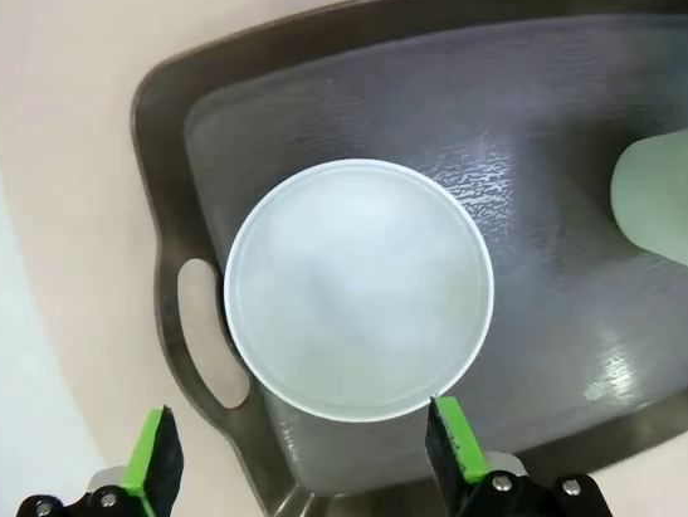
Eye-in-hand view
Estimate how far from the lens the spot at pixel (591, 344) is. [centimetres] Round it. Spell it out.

Twenty-four centimetres.

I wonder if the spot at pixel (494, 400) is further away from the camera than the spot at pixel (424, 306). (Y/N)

Y.

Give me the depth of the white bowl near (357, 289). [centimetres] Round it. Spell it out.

Twenty-two centimetres.

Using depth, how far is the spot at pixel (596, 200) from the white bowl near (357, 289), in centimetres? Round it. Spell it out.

Fifteen centimetres.

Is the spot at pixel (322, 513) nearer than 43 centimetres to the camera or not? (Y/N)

Y.

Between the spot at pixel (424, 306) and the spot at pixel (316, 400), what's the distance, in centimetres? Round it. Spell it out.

Seven centimetres.

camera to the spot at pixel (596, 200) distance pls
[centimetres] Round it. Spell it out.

Twenty-three centimetres.

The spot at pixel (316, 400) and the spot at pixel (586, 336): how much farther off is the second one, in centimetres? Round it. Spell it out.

Five centimetres.

